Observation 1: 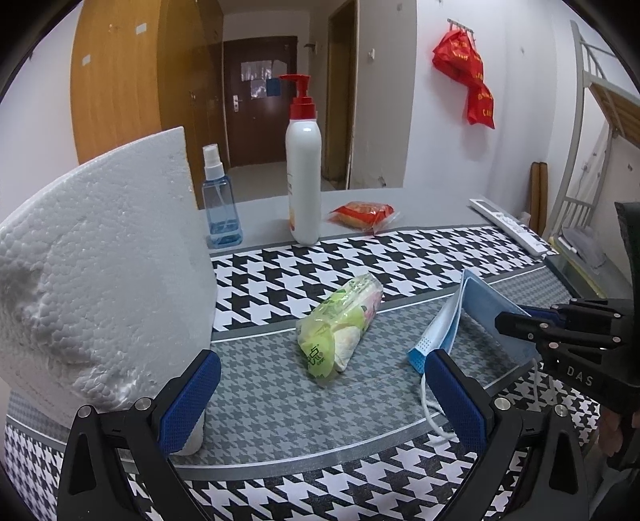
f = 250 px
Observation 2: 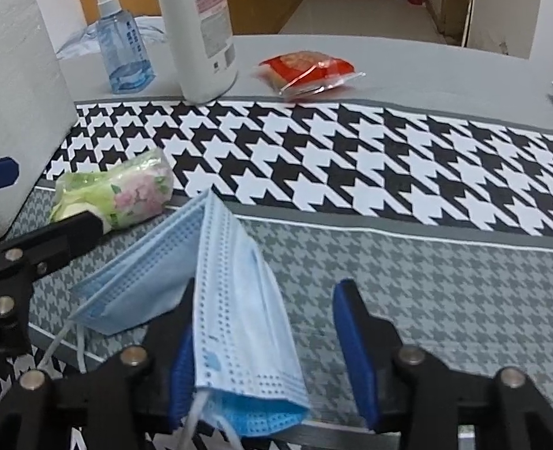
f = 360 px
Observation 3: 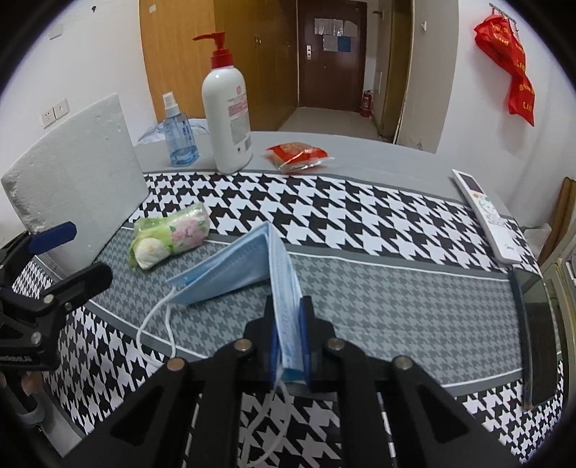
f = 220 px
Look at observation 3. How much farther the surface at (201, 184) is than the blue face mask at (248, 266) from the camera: 12.5 cm.
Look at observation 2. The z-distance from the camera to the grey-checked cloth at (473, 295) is 15.7 cm.
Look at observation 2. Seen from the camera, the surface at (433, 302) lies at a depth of 15.9 cm.
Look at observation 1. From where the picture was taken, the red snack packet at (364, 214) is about 32.1 cm away.
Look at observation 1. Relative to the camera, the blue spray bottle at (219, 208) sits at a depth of 27.0 cm.
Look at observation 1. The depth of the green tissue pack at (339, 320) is 16.6 cm.
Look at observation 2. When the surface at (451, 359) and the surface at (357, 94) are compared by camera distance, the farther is the surface at (357, 94).
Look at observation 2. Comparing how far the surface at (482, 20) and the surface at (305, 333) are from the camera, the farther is the surface at (482, 20).
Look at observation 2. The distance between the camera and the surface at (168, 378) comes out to 7.1 cm.
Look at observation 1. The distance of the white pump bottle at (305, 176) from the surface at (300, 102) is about 8.5 cm.
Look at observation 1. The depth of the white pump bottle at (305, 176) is 24.3 cm.
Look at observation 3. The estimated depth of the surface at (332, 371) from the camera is 6.6 cm.
